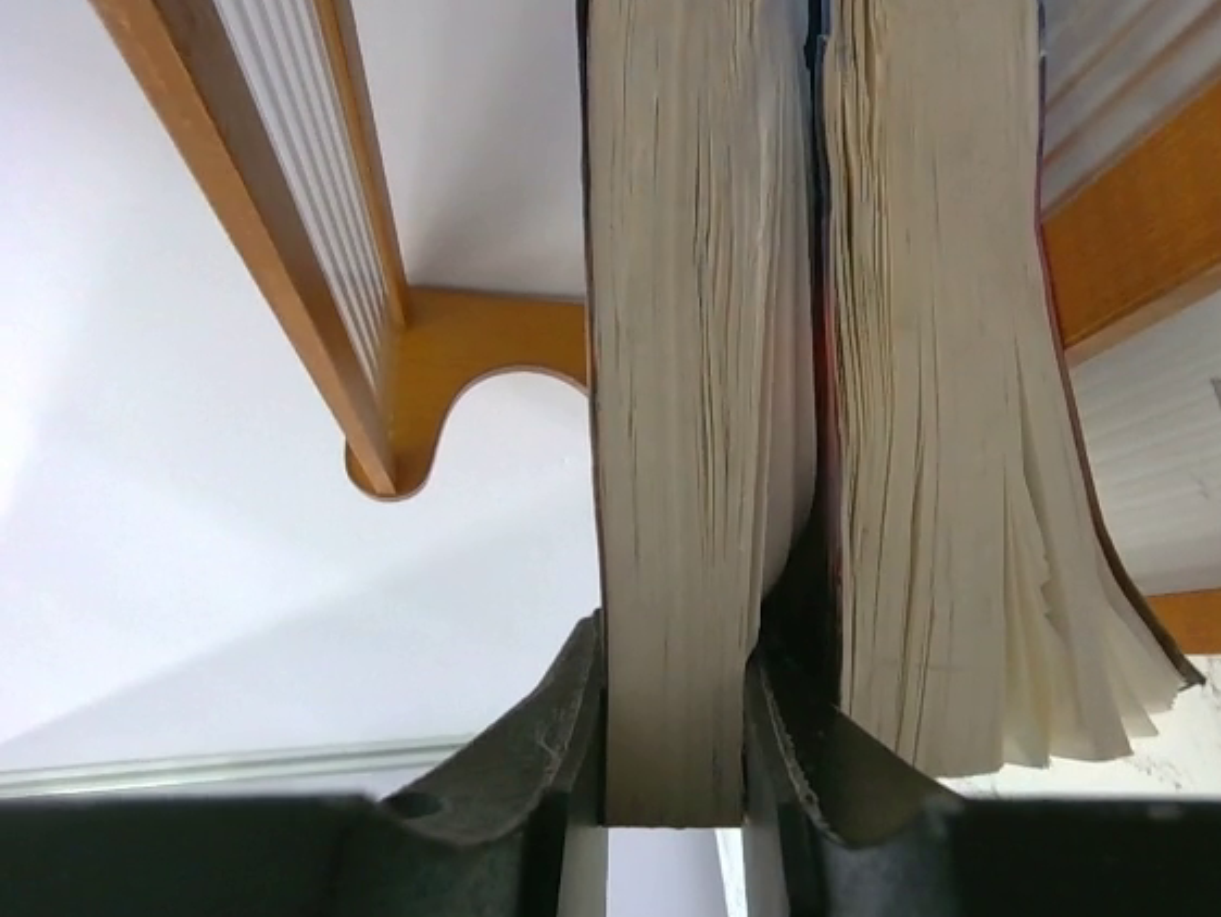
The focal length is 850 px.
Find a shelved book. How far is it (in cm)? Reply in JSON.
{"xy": [1002, 639], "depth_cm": 12.2}
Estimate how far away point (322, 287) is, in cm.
23.6
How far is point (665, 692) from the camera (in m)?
0.117
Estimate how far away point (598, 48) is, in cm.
11.5
